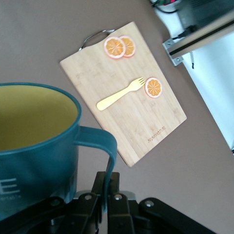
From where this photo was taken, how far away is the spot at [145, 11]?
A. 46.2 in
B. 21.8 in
B

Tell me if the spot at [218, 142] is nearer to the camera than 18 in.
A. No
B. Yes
A

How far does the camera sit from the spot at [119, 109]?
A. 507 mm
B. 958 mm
A

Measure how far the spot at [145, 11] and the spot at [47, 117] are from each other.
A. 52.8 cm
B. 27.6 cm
A

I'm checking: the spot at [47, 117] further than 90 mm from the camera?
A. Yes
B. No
A

